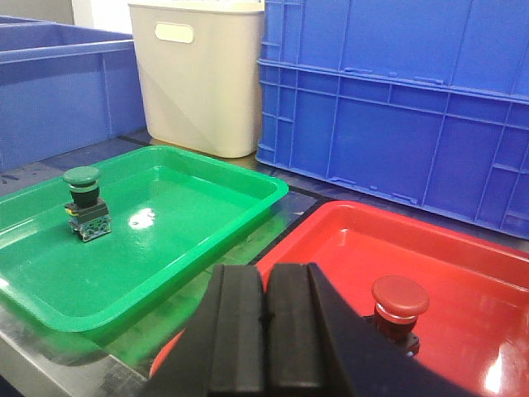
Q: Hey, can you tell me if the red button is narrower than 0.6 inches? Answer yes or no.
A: No
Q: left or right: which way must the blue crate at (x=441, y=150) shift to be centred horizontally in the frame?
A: Left
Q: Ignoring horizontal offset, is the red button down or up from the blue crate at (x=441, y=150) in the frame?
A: Down
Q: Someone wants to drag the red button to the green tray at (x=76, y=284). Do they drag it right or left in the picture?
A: Left
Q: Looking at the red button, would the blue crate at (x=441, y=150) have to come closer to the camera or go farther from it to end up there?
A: Closer
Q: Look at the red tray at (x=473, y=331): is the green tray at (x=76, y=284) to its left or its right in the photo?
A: Left
